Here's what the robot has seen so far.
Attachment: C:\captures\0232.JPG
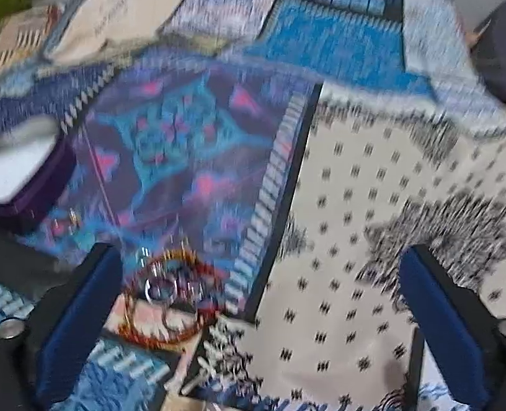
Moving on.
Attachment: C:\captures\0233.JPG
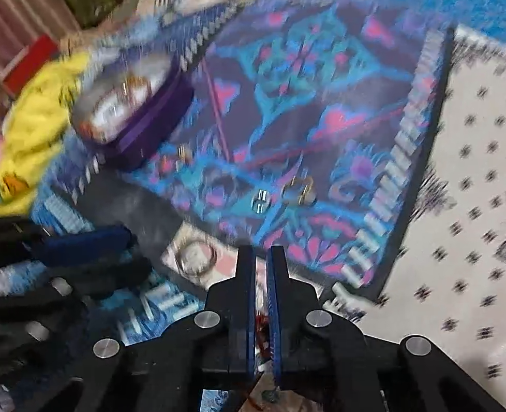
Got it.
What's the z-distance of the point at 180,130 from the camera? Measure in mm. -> 221 millimeters
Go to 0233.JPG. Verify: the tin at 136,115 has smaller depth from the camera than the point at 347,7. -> yes
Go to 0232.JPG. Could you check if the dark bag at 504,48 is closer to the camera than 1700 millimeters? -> yes
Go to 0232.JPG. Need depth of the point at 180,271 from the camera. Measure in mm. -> 238 millimeters
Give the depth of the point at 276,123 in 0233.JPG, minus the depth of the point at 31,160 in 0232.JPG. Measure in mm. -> -64 millimeters
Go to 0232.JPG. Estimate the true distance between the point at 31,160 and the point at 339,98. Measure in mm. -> 271 millimeters
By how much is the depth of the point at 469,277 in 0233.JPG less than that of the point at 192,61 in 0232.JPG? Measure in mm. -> 238 millimeters
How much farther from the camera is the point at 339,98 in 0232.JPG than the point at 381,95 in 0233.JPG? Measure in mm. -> 150 millimeters
